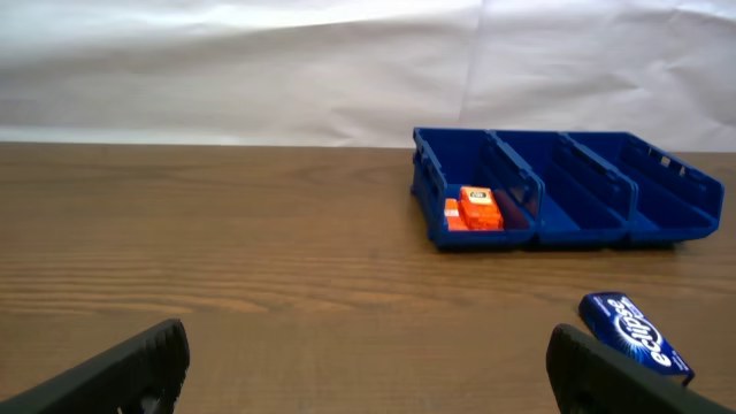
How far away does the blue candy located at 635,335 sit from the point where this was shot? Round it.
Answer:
approximately 28 cm
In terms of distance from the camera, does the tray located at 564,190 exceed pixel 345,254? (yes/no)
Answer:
yes
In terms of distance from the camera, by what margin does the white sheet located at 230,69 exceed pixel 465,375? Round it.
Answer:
approximately 27 cm
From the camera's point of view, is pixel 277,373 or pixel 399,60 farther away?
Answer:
pixel 399,60
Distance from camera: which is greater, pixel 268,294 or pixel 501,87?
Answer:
pixel 501,87
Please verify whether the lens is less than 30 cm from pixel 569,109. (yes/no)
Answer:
no
